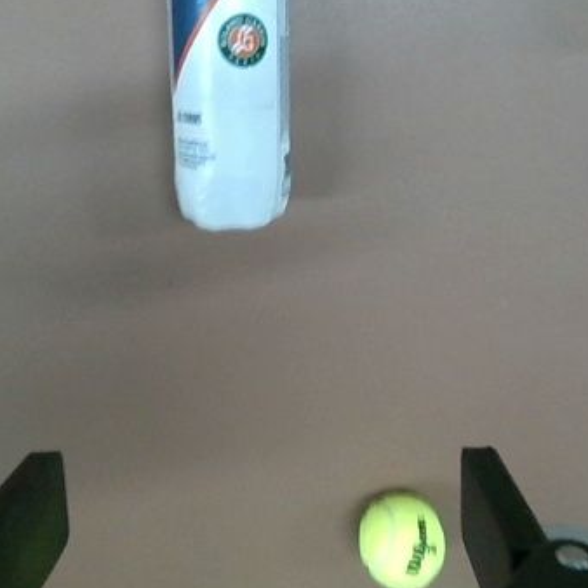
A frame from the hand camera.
How do I get my jaws over to the tennis can? Need all three directions. Reply in plain English. The tennis can is 33 millimeters left, 133 millimeters up and 235 millimeters forward.
